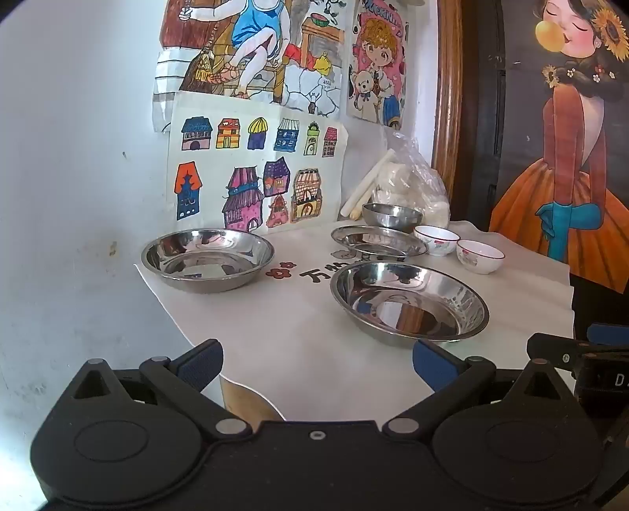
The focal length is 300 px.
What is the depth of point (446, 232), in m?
0.529
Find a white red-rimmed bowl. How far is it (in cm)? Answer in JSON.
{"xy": [479, 258], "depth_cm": 41.0}
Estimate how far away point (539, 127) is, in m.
0.682
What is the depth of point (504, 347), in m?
0.251
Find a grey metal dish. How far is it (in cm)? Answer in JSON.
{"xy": [376, 243], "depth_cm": 50.5}
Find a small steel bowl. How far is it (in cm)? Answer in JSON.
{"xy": [381, 215], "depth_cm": 53.7}
